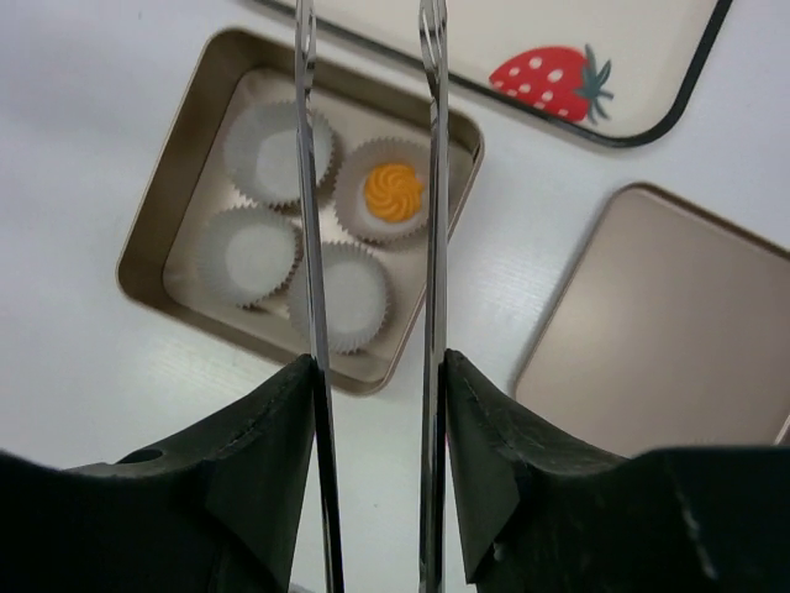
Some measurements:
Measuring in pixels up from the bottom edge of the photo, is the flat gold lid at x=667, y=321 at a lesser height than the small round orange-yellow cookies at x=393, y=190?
Yes

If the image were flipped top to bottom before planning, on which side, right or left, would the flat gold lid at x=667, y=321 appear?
Right

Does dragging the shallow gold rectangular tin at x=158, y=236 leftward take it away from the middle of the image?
Yes

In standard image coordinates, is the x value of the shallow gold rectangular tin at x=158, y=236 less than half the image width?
Yes

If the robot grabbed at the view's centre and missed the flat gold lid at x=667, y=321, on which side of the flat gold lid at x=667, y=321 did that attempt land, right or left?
Left

